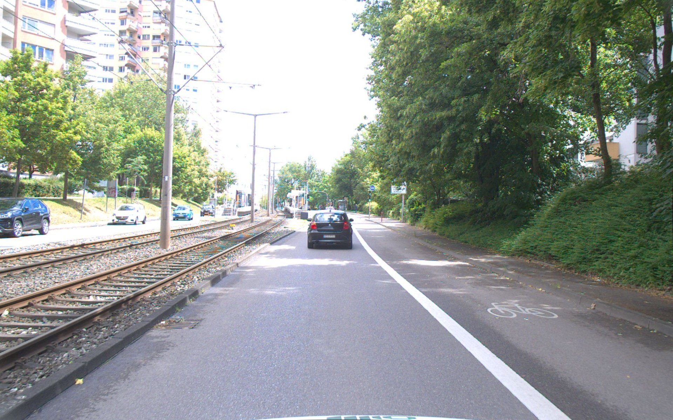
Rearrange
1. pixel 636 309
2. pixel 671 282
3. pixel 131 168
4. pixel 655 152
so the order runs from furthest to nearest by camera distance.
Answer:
pixel 131 168
pixel 655 152
pixel 671 282
pixel 636 309

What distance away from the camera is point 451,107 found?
19415 mm

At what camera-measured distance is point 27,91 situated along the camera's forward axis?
36788mm

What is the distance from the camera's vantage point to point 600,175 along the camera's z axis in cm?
1533

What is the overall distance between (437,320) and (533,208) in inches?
586

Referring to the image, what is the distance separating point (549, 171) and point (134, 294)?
53.7 ft

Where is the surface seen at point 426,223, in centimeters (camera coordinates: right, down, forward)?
(553, 103, 3697)

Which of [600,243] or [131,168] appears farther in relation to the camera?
[131,168]

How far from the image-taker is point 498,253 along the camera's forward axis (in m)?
18.7

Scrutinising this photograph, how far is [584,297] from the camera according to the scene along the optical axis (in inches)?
377

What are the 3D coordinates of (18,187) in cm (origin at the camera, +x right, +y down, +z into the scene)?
(-2549, -142, 4460)

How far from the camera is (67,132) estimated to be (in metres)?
37.2

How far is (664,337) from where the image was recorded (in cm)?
709

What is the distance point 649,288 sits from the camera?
412 inches

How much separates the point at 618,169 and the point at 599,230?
3123 mm

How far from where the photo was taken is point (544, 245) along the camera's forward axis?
52.0ft

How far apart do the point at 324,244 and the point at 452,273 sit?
7.54 m

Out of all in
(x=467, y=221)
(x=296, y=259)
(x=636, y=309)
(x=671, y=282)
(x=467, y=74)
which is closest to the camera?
(x=636, y=309)

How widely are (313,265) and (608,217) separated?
7348 mm

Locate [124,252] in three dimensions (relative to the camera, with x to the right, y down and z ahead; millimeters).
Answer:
(-7096, 1422, 18444)

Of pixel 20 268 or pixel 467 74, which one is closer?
pixel 20 268

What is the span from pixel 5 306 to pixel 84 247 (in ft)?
39.7

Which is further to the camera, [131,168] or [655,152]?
[131,168]
